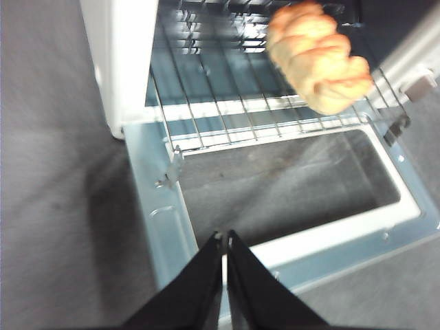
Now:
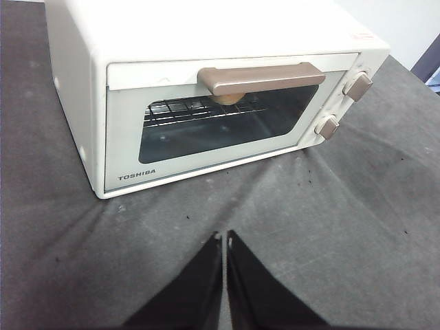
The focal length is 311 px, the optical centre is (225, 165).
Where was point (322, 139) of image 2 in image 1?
[406, 99]
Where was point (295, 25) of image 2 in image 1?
out of view
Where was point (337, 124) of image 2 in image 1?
[433, 83]
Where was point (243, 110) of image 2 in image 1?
hidden
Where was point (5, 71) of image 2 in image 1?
out of view
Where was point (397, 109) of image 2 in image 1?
out of view
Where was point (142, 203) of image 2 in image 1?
hidden
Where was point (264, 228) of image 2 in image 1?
[311, 203]
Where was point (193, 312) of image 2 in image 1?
on the gripper
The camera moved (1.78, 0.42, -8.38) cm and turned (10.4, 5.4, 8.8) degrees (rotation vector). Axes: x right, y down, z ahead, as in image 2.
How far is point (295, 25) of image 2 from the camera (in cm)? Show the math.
Match in image 1: out of view, so can't triangulate
Depth ≈ 34.2 cm
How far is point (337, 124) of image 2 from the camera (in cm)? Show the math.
Match in image 1: (433, 83)
Lens distortion: small
Without the rotation = (433, 83) rotated by (-10.4, -5.4, -8.8) degrees = (377, 118)
Parallax in x = 377 - 337 = 40 px
Pixels from centre = 377 - 225 = 152 px
Depth = (focal length × move right - pixels from centre × move ahead) / parallax = (311 × 1.78 - 152 × (-8.38)) / 40 = (553.58 - (-1273.76)) / 40 = 1827.34 / 40 = 45.7 cm
